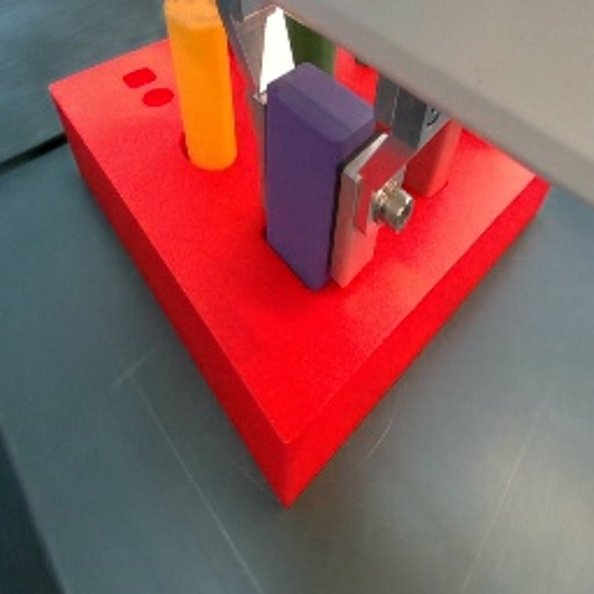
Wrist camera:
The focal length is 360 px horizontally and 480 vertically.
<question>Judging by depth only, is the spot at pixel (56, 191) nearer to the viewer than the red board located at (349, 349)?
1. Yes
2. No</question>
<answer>2</answer>
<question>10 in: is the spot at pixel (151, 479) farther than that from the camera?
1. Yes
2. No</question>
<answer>2</answer>
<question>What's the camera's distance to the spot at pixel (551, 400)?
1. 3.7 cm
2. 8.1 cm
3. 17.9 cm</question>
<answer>3</answer>
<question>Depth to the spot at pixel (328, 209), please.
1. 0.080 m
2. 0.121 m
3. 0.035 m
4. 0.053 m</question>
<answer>2</answer>
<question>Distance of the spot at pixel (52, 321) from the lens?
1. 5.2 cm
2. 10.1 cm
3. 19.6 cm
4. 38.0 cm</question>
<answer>3</answer>
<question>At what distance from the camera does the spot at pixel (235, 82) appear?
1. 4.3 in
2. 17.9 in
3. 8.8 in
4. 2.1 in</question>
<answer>3</answer>
